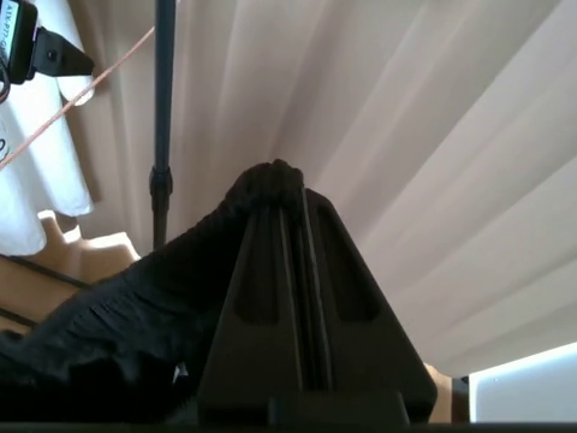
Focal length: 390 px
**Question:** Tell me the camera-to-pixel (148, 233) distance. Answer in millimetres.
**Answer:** About 1194 millimeters from the camera.

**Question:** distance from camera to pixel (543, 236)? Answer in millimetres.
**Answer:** It's 822 millimeters away.

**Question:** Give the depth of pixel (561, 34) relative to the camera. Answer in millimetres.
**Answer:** It's about 537 millimeters away.

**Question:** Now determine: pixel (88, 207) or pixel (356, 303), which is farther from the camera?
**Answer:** Pixel (88, 207) is deeper.

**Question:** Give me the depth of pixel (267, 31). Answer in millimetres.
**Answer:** About 636 millimeters from the camera.

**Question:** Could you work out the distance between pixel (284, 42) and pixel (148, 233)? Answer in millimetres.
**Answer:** Roughly 757 millimeters.

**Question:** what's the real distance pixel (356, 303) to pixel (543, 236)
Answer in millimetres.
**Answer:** Straight line: 882 millimeters.

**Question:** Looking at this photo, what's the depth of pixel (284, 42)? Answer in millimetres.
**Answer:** I'd say 674 millimeters.

